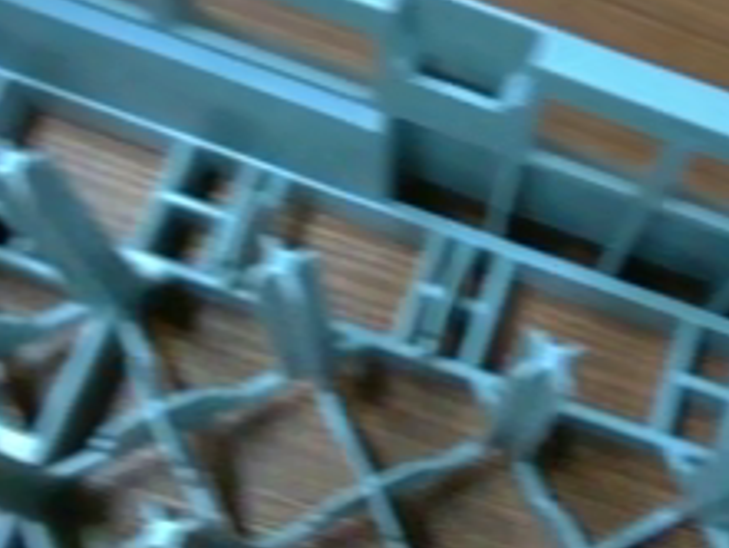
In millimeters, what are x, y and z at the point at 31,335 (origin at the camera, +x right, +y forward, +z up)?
(-81, 284, -16)

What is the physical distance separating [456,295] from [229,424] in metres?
0.07

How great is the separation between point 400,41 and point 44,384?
13.0cm

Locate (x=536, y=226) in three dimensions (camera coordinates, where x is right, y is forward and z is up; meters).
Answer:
(0.047, 0.288, 0.013)

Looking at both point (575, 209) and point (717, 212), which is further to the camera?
point (575, 209)

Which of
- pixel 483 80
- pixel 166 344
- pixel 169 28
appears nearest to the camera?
pixel 483 80

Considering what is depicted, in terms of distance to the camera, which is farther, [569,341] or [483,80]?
[569,341]

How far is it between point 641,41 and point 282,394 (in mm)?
153

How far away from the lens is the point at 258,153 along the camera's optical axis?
293 millimetres

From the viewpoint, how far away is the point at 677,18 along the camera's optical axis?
327 millimetres

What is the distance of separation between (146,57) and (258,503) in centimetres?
11.2

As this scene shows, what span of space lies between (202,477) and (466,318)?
0.08 m

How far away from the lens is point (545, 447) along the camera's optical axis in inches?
10.90

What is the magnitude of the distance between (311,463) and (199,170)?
0.278 ft

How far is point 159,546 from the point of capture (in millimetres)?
264

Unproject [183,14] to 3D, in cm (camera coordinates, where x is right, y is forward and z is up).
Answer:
(-3.9, 25.4, 5.8)

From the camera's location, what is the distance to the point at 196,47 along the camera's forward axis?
26.0 centimetres

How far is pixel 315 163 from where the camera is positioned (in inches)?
11.20

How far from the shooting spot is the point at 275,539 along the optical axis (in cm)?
27.0

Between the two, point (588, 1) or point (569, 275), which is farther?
point (588, 1)

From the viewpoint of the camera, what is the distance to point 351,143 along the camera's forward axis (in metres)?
0.27

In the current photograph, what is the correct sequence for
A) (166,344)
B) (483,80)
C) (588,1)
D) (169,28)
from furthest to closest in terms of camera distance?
(588,1), (166,344), (169,28), (483,80)

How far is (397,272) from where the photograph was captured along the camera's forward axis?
292 mm
